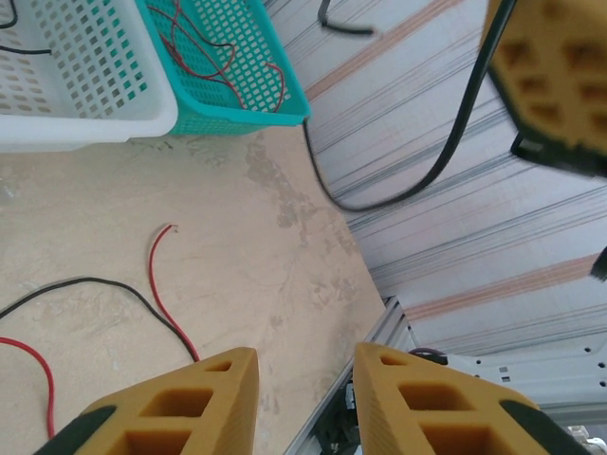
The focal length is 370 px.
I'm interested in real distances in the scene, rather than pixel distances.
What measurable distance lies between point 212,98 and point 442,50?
1.403ft

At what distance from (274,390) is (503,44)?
1.361 ft

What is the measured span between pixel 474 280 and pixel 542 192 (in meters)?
0.201

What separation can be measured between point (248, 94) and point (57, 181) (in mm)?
323

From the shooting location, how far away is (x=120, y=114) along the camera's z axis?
1.061 ft

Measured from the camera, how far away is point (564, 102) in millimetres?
106

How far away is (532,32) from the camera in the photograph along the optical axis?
3.73 inches

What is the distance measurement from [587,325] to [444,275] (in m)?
0.253

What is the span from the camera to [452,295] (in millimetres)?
749

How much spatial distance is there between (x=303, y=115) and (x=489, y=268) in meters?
0.469

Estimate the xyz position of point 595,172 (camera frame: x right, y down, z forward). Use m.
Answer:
(0.102, -0.018, 0.126)

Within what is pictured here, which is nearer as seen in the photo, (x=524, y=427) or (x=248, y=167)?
(x=524, y=427)

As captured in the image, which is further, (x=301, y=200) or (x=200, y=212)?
(x=301, y=200)

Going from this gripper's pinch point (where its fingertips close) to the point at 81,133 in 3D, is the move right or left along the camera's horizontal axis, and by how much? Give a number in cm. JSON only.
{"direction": "left", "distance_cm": 14.2}

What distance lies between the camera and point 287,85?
0.544 m

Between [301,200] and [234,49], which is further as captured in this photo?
[301,200]

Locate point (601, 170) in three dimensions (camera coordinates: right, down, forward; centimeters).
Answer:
(10.3, -1.9, 12.4)

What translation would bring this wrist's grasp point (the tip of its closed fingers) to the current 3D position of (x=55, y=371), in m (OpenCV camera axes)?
(-0.179, 0.072, 0.173)

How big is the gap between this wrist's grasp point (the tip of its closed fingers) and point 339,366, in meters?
0.488

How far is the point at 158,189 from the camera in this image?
0.404 meters

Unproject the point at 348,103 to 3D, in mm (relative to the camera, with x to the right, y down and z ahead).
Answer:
(101, -252, 767)

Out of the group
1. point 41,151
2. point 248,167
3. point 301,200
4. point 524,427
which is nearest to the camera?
point 524,427

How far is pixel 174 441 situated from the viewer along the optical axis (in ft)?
0.195

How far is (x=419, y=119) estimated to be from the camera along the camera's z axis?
0.709m

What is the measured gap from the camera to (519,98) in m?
0.116

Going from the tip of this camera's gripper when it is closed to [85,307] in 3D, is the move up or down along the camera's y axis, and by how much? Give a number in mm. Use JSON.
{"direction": "down", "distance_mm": 33}

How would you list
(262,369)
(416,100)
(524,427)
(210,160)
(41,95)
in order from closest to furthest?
(524,427) → (41,95) → (262,369) → (210,160) → (416,100)
